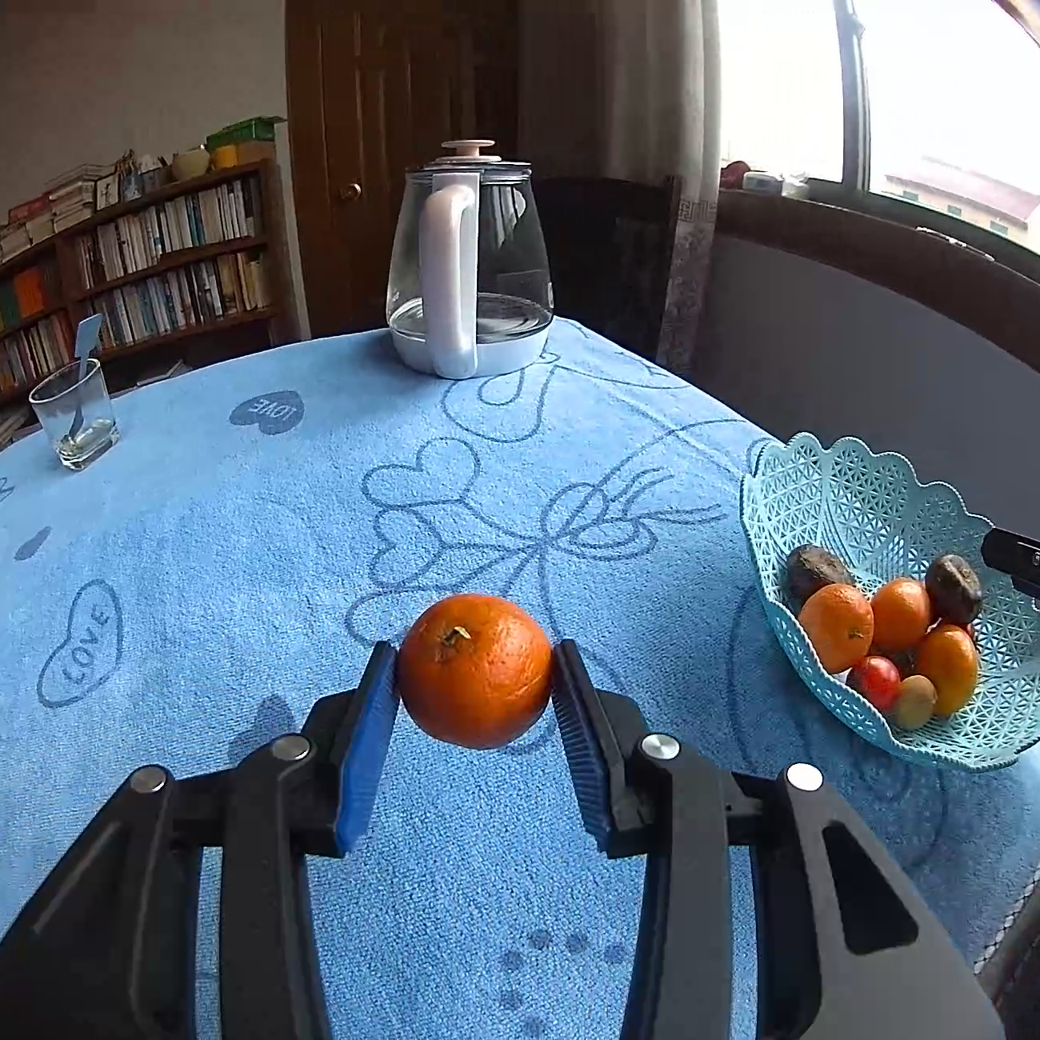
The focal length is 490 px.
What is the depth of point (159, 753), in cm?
15.5
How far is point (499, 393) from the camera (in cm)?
37.0
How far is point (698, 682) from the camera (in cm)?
18.4
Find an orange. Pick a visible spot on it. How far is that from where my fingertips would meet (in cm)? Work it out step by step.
Where the fingertips would meet: at (474, 655), depth ≈ 13.1 cm
Orange: at (474, 669), depth ≈ 10.6 cm
Forward = object depth - fingertip depth = 10.6 - 13.1 = -2.5 cm
Right of the fingertips ≈ 0.0 cm
Down from the fingertips ≈ -0.3 cm
Straight-line distance = √(forward² + right² + down²) = √((-2.5)² + 0.0² + (-0.3)²) = 2.5 cm
